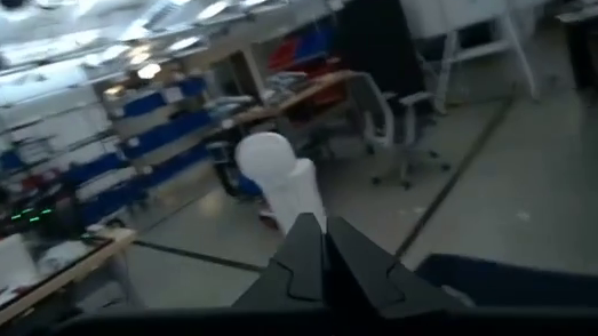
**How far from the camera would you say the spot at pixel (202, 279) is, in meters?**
2.902 m

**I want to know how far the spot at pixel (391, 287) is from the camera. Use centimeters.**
6.5 cm

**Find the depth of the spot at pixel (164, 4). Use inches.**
203.1 in

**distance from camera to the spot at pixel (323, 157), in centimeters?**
434.7 cm

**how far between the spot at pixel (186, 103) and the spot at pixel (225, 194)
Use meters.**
1.642 m

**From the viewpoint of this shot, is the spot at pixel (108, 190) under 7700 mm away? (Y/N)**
Y

